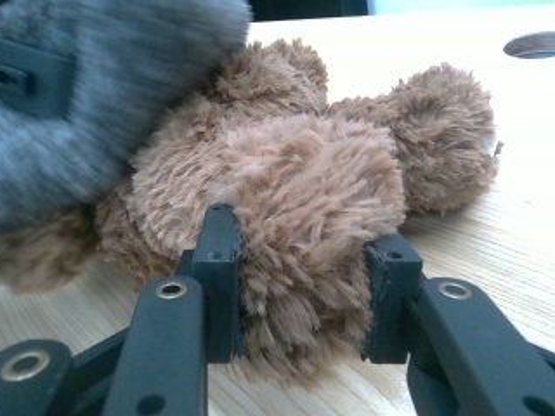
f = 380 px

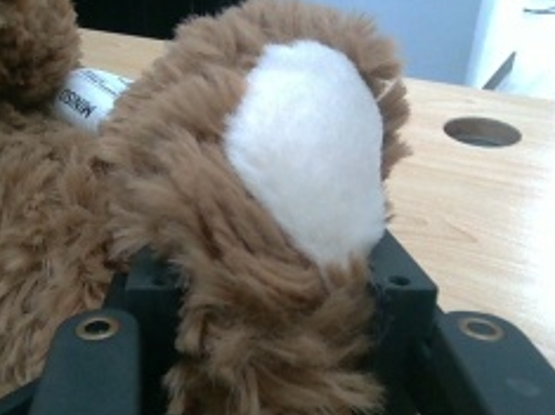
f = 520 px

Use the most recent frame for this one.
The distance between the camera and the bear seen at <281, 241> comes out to 7.7 cm.
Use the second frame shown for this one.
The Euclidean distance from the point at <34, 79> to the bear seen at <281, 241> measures 10.9 cm.
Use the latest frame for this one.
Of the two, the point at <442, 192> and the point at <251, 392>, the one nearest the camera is the point at <251, 392>.
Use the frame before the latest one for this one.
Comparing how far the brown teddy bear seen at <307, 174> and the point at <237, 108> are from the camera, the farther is the point at <237, 108>.
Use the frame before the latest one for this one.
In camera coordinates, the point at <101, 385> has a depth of 6.0 cm.
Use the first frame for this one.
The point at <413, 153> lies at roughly 16.6 cm from the camera.
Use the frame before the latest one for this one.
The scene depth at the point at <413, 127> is 16.5 cm.
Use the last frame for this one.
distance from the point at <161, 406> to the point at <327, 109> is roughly 5.4 cm
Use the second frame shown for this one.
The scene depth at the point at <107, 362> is 6.1 cm.
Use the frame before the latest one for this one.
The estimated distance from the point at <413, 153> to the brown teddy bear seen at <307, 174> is 9.5 cm.
